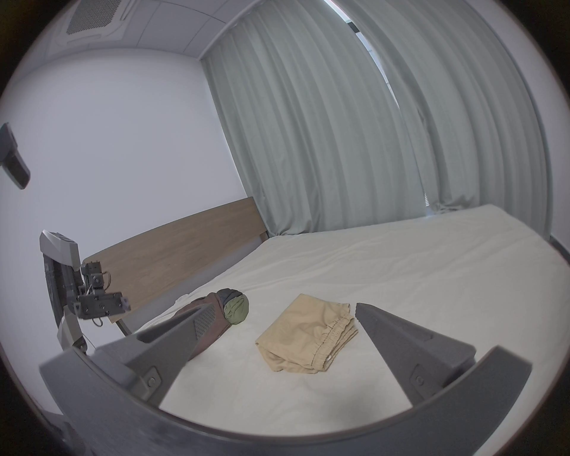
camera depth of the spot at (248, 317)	559 millimeters
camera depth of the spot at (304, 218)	1369 millimeters
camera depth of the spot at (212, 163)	1325 millimeters
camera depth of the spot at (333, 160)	1080 millimeters
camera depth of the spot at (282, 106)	1059 millimeters
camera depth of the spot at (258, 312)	574 millimeters
